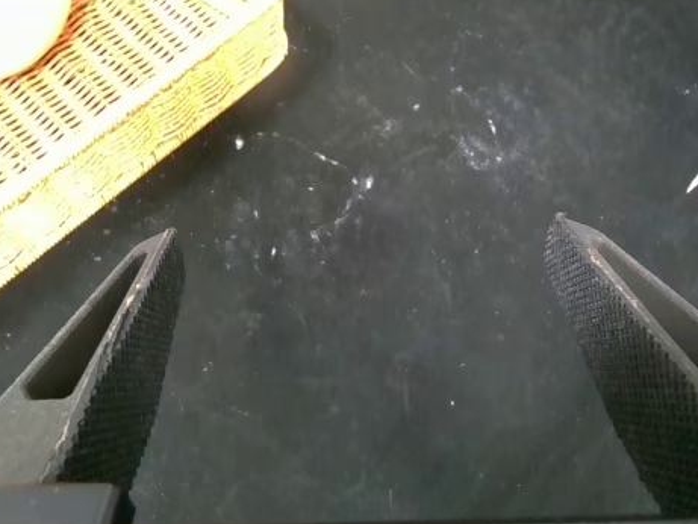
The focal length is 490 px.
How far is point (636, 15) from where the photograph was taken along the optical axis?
0.390 metres

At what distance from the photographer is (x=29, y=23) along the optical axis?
0.872 ft

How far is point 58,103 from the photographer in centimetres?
30.9

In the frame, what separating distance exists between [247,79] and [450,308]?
0.201 metres

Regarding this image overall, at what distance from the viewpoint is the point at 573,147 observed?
0.353 metres

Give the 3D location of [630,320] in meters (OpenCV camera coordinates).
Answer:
(0.052, 0.011, 0.093)

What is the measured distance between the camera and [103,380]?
7.2 cm

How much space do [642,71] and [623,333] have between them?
364 mm

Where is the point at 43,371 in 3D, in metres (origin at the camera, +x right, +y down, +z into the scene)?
(-0.047, 0.017, 0.072)

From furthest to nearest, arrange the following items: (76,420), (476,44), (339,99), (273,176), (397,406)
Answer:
(476,44), (339,99), (273,176), (397,406), (76,420)

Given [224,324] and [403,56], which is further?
[403,56]

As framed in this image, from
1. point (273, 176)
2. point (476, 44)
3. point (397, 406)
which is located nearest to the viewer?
point (397, 406)

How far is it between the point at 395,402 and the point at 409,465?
36 millimetres

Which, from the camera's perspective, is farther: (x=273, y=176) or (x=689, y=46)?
(x=689, y=46)

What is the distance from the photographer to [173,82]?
266mm

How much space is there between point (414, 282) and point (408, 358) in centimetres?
4.8

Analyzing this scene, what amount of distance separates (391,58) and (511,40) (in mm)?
94

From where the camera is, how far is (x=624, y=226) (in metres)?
0.340

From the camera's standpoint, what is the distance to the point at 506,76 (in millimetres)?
362

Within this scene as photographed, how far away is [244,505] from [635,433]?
0.233 metres

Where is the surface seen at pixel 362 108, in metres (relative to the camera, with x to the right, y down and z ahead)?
(0.009, -0.108, 0.343)

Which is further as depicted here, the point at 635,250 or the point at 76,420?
the point at 635,250

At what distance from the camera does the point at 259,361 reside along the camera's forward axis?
0.953 ft
